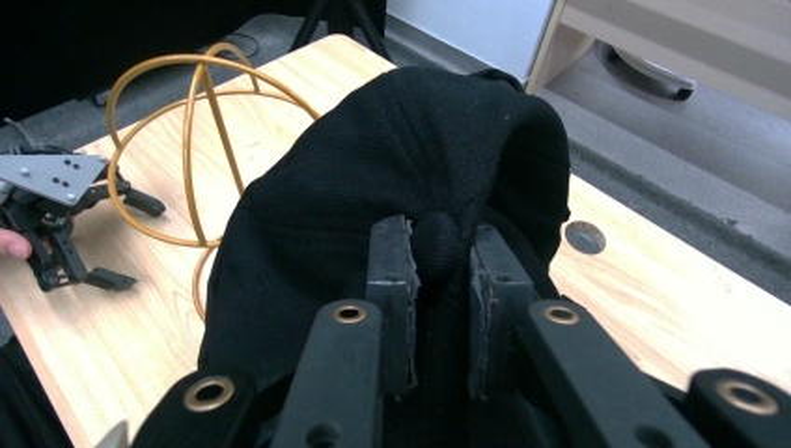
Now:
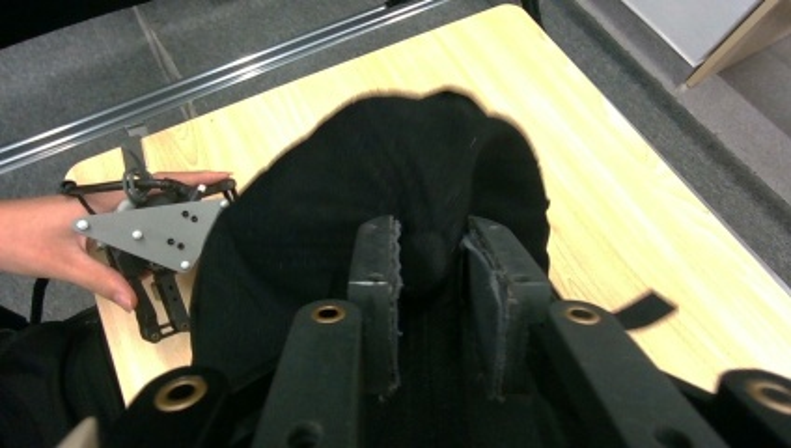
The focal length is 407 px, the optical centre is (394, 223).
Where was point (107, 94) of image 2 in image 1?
out of view
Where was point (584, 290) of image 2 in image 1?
hidden
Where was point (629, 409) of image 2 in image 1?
on the gripper
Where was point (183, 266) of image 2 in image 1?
[69, 197]
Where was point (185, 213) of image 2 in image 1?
[68, 162]
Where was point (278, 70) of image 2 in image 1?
hidden
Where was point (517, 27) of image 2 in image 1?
[343, 47]
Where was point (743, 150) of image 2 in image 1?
[580, 136]
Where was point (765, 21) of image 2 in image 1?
[556, 42]
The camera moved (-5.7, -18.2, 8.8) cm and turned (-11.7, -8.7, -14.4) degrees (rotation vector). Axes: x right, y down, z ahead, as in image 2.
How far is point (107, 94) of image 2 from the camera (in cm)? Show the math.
In image 1: out of view, so can't triangulate
Depth ≈ 120.3 cm
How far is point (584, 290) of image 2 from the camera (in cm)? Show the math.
In image 1: hidden, so can't triangulate
Depth ≈ 39.9 cm
